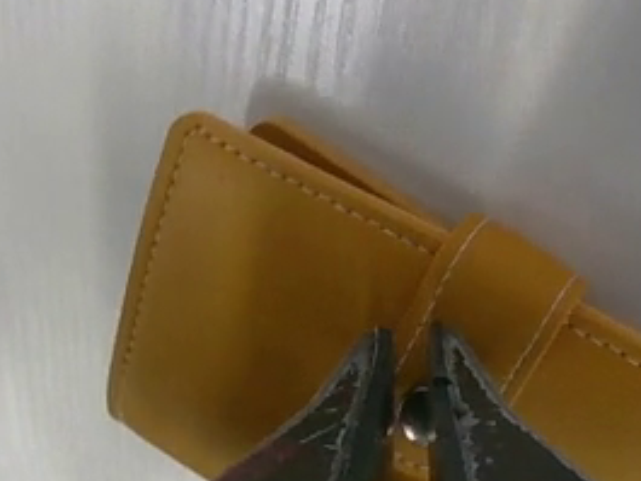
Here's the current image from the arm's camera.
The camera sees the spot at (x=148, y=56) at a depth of 169 mm.
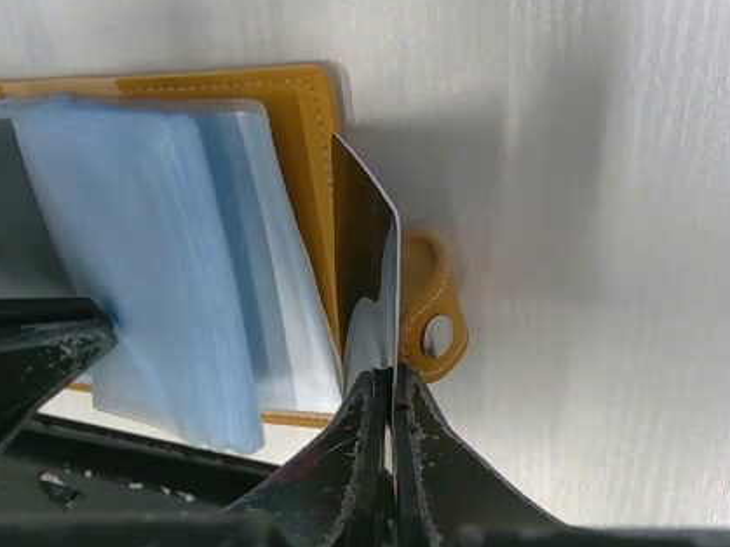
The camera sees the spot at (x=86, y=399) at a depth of 250 mm.
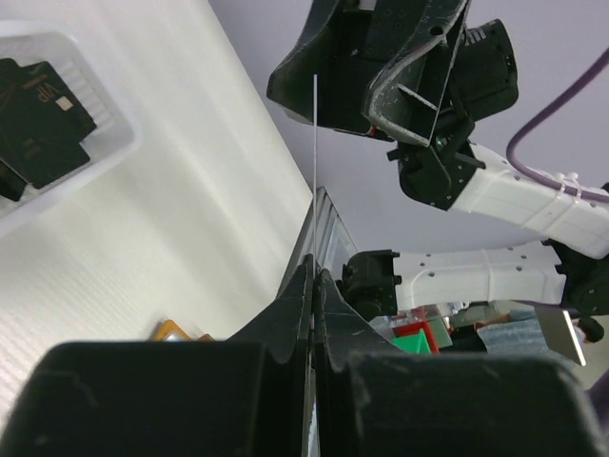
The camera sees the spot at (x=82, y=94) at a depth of 304 mm.
